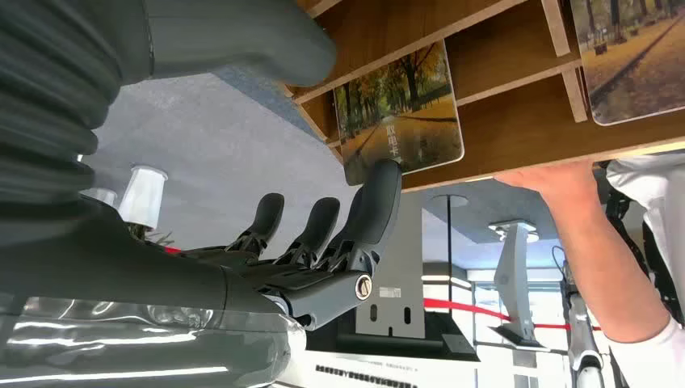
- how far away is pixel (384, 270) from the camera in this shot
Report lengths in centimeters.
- Roughly 100.3 cm
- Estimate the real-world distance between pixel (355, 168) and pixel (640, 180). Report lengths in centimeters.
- Roughly 75.8 cm
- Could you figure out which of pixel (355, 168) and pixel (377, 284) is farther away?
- Pixel (377, 284)
